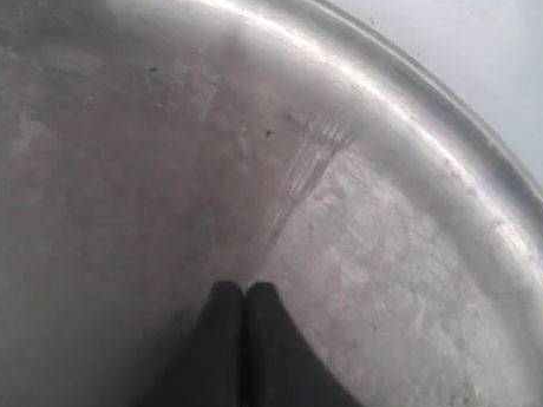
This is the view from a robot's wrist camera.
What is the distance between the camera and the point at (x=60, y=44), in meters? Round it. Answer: 0.13 meters
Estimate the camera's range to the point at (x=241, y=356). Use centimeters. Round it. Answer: 9 centimeters
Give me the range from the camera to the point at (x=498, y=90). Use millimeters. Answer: 207 millimeters
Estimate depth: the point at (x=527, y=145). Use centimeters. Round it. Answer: 20 centimeters
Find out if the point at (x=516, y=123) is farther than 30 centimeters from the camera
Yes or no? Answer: No
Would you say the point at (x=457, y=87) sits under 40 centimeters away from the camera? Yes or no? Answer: Yes
